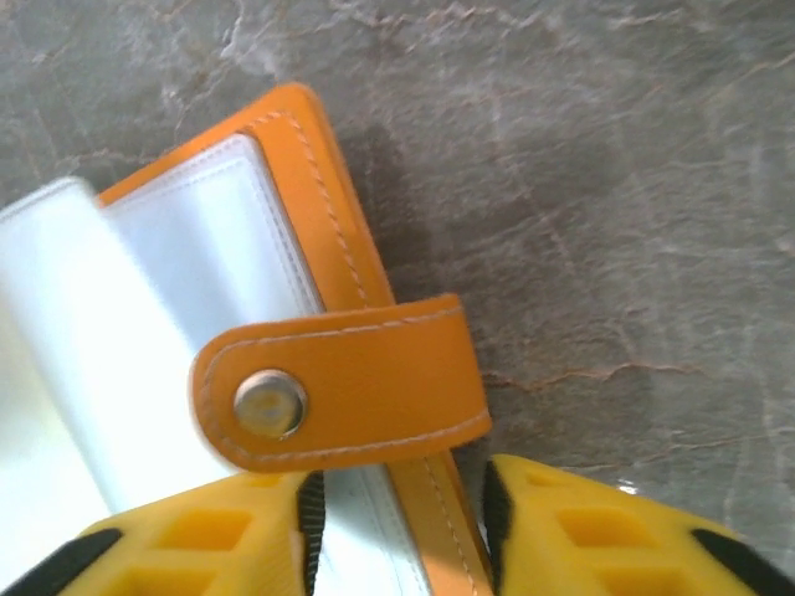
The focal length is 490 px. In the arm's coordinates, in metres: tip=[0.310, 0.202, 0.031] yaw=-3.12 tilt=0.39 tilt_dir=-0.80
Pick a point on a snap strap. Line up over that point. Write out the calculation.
Snap strap: at (348, 397)
Going straight down, the gripper lands at: (404, 476)
Offset right in the image ≈ -0.002 m
Offset up in the image ≈ 0.024 m
Image right, in the arm's axes = (cos(yaw), sin(yaw)) = (cos(-3.12), sin(-3.12)) = (-1.000, -0.022)
Image up, in the arm's axes = (-sin(yaw), cos(yaw)) = (0.022, -1.000)
Move = offset right * image right + offset up * image up = -0.002 * (-1.000, -0.022) + 0.024 * (0.022, -1.000) = (0.003, -0.024) m
New position = tip + move = (0.310, 0.202) + (0.003, -0.024) = (0.313, 0.178) m
Length of the move = sqrt(0.003^2 + (-0.024)^2) = 0.024 m
Lined up before moving (within 0.02 m)? 0.024 >= 0.02, so no
